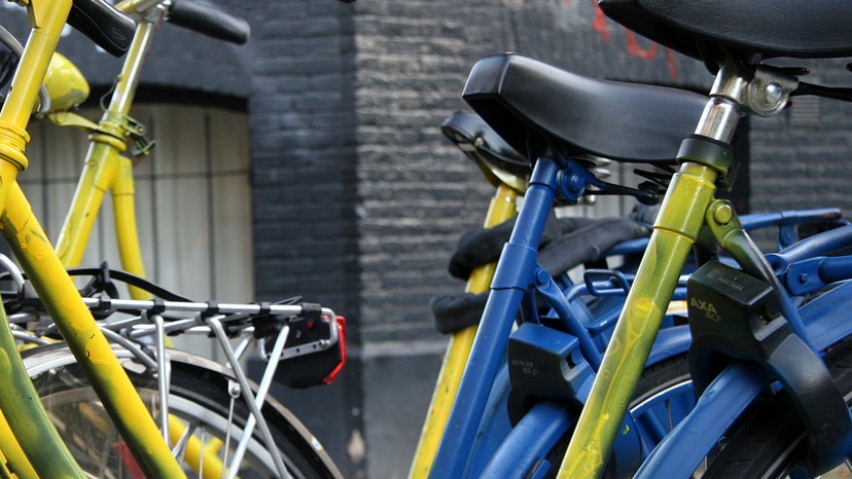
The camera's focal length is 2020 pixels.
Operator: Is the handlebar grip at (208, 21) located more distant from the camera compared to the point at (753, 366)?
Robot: yes
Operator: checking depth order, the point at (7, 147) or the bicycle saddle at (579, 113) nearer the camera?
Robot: the point at (7, 147)
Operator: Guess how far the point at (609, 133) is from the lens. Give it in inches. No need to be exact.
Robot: 78 in
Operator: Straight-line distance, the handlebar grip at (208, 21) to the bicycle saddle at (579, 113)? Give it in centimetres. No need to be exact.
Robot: 80 cm
